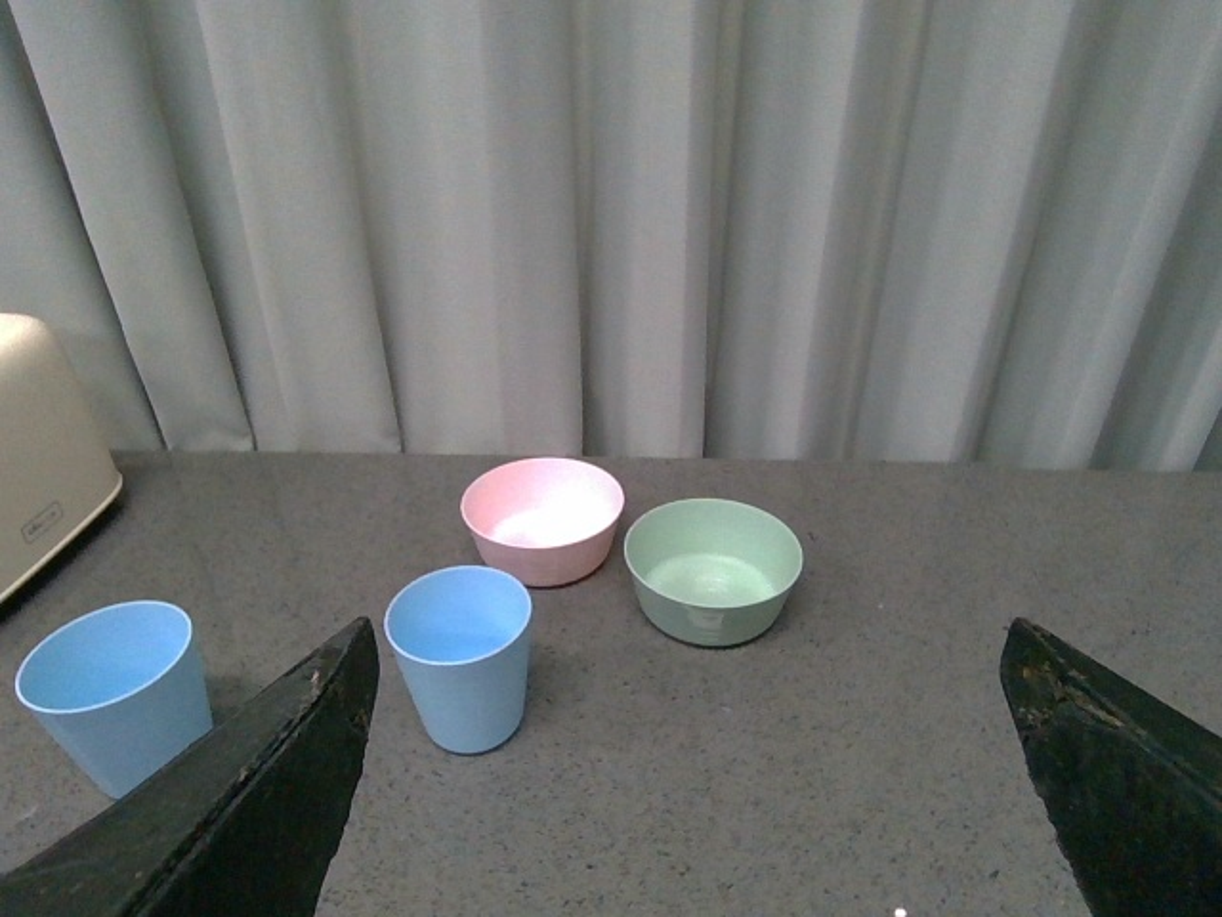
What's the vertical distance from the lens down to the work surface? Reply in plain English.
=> The camera is at 344 millimeters.
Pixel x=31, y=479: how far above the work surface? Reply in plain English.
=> Its height is 74 millimeters.
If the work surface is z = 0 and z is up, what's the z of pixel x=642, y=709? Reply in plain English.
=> It's 0 millimeters up.
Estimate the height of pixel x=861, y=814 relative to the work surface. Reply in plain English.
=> It's 0 millimeters up.
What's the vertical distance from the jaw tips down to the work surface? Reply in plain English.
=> I'd estimate 275 millimeters.
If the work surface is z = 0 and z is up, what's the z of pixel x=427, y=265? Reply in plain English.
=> Its height is 182 millimeters.
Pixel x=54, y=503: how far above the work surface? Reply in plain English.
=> It's 47 millimeters up.
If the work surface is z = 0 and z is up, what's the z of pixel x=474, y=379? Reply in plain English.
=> Its height is 78 millimeters.
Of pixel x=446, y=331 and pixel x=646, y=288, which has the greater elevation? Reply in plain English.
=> Pixel x=646, y=288 is higher.
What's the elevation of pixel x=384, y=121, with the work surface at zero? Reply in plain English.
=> Its height is 291 millimeters.
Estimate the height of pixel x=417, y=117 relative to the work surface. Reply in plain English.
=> It's 295 millimeters up.
